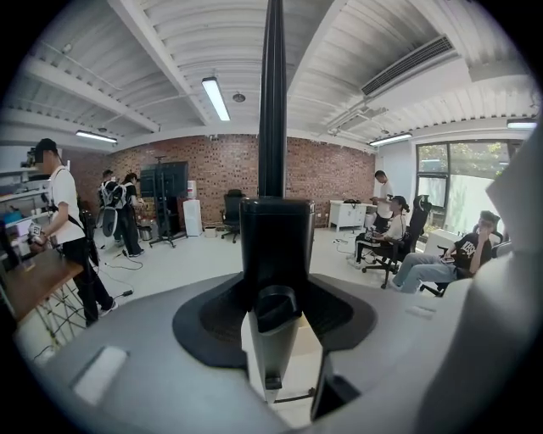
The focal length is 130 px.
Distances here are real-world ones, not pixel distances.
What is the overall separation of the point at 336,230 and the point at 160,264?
12.425ft

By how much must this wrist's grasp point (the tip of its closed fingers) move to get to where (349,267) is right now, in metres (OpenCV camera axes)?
(1.144, 0.753, 1.557)

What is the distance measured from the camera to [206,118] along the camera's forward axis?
228.1 centimetres

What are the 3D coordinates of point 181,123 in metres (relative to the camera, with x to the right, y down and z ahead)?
(-2.252, -2.247, 2.381)

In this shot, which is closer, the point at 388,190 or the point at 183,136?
the point at 388,190

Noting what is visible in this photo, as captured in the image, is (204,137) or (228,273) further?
(204,137)

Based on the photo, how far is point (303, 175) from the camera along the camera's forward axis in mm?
3142

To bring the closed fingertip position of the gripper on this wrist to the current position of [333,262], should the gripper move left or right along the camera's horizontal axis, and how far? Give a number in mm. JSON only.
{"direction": "right", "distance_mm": 948}

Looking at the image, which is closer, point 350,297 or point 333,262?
point 350,297

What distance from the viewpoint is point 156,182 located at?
1974 millimetres

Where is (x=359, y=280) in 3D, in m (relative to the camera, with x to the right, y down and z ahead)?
(1.127, 0.871, 1.377)

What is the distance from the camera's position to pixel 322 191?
3.311 metres

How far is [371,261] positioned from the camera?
1729mm

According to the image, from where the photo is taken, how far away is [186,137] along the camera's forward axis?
249.5 centimetres

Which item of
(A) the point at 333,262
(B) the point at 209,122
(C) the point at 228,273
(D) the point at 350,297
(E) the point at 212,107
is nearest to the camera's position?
(D) the point at 350,297

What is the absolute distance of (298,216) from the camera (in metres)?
0.072

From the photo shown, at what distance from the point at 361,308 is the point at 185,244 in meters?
2.920

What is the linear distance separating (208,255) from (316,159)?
10.680 feet

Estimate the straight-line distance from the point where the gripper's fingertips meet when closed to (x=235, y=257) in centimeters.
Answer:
206.3

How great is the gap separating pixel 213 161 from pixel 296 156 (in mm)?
2016

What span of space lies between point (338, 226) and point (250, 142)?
3027 millimetres

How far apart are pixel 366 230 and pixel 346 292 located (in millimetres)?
1985

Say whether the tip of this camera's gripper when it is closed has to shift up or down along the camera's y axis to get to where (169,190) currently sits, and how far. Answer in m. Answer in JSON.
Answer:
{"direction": "up", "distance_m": 0.518}

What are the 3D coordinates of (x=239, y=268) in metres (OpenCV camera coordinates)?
(-0.469, 0.773, 1.698)

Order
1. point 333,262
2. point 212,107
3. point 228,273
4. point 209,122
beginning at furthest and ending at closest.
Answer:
point 209,122
point 212,107
point 333,262
point 228,273

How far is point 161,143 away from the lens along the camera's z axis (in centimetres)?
240.4

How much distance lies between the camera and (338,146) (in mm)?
3094
